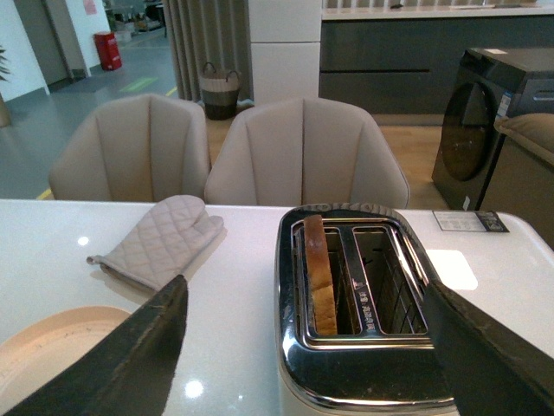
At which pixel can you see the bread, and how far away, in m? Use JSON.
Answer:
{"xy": [318, 276], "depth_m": 0.305}

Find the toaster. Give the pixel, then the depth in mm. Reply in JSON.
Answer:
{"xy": [359, 364], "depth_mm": 250}

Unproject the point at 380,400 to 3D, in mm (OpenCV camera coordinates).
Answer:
(70, 128, 231)

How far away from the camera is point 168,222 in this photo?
2.221ft

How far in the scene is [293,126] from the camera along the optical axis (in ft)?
2.945

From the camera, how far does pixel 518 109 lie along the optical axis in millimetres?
1548

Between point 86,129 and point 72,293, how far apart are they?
564 millimetres

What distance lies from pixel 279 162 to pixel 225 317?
0.486 metres

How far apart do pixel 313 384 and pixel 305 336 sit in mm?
38

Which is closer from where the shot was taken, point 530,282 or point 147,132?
point 530,282

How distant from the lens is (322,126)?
0.893m

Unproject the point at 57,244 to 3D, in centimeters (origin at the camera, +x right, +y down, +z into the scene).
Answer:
(-43.2, 6.5, 67.3)

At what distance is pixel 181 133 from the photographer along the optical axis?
3.052 ft

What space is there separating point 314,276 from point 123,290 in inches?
15.63

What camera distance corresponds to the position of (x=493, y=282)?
57.9 cm

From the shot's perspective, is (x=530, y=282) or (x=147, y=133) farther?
(x=147, y=133)

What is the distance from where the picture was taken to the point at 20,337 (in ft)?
1.499

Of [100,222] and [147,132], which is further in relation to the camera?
[147,132]

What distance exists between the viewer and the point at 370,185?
0.868m
